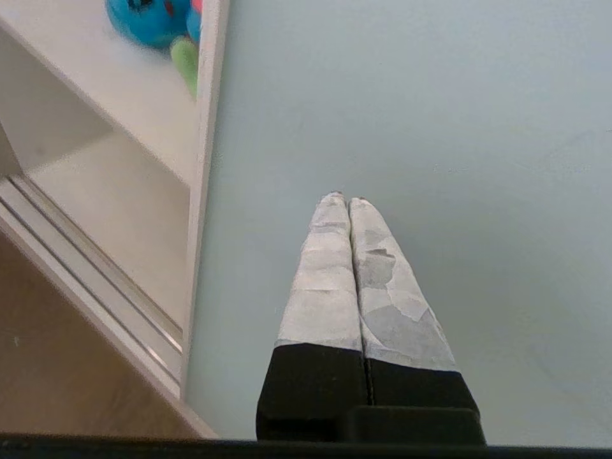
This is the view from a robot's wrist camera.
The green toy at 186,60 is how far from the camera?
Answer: 49.2 cm
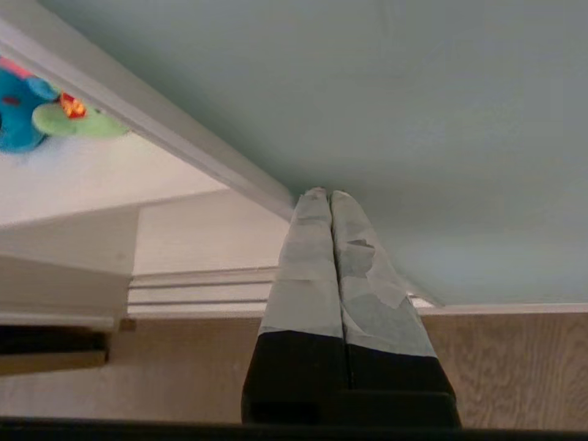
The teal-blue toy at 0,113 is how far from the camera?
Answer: 48.9 cm
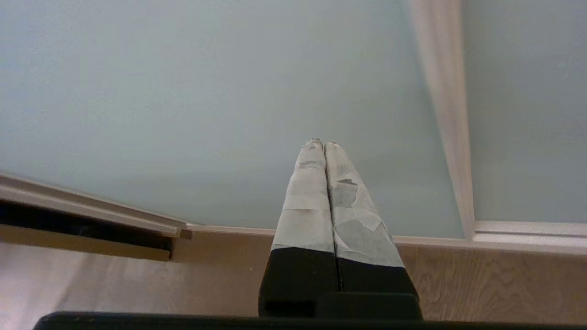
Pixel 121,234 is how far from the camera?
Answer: 116.4 cm
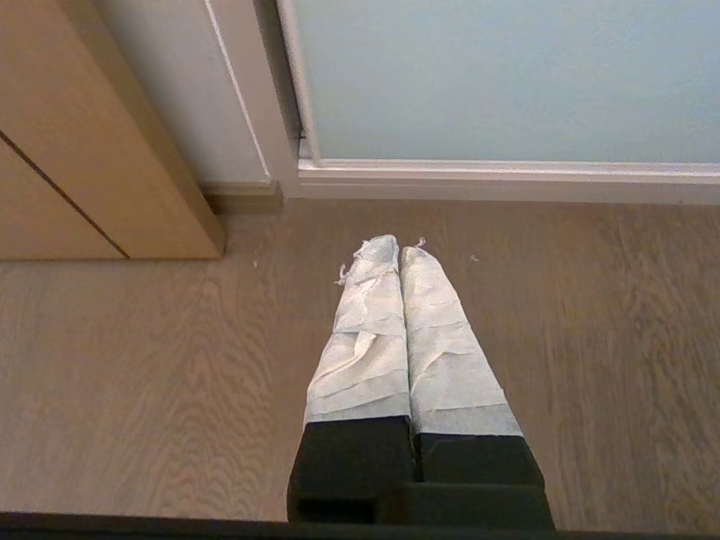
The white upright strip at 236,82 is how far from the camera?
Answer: 62.8 cm
